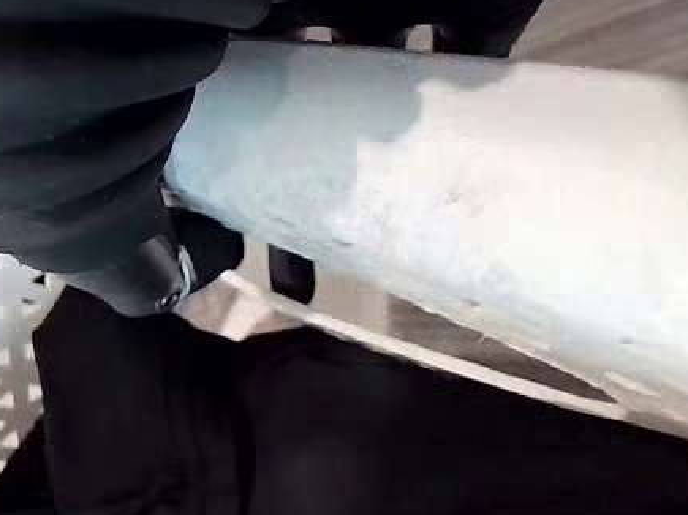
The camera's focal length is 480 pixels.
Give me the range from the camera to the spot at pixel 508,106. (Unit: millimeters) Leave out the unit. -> 61
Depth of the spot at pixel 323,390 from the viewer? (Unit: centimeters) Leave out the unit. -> 16.2
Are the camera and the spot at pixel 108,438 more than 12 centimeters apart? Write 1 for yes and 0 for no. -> 1
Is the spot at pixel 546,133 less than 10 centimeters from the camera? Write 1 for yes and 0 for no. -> 1
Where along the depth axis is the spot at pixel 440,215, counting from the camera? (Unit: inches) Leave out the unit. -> 2.6
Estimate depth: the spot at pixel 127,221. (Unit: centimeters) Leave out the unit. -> 6.3
